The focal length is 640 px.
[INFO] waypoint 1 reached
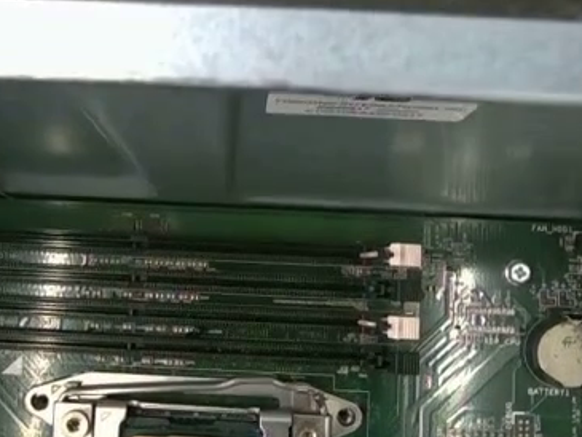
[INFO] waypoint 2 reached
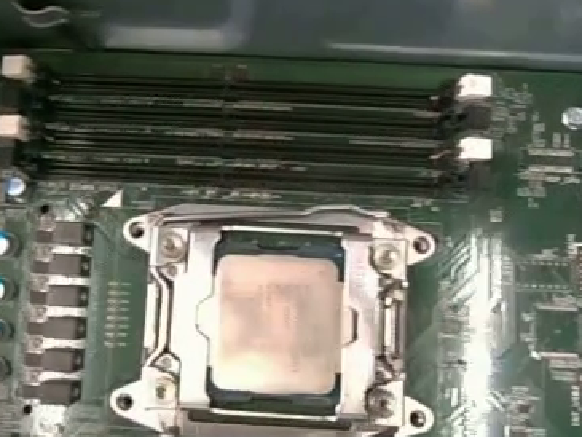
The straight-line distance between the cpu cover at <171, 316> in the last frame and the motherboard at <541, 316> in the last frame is 12 cm.
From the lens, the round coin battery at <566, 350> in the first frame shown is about 20 cm away.
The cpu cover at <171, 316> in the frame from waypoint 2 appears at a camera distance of 20 cm.
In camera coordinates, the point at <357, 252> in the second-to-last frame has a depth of 20 cm.
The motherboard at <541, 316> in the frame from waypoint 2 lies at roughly 22 cm from the camera.
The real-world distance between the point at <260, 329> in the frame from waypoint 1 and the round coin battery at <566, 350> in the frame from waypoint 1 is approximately 9 cm.
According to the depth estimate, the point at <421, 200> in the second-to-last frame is 18 cm from the camera.
